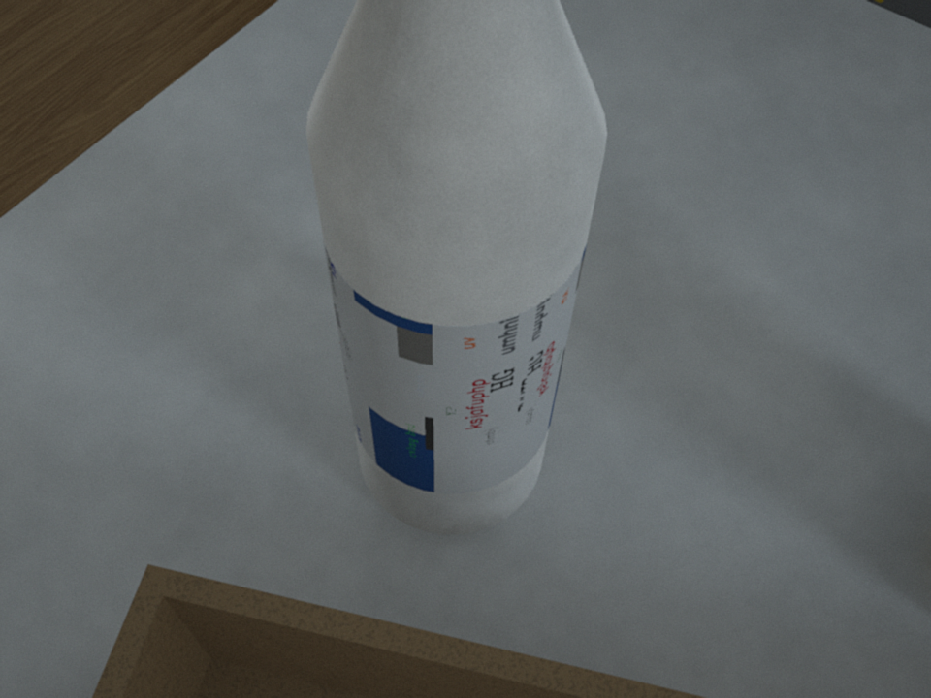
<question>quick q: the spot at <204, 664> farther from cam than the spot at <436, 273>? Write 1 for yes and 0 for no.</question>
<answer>1</answer>
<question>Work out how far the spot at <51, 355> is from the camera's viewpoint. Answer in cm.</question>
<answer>42.6cm</answer>
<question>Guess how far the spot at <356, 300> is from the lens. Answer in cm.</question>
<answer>26.8cm</answer>
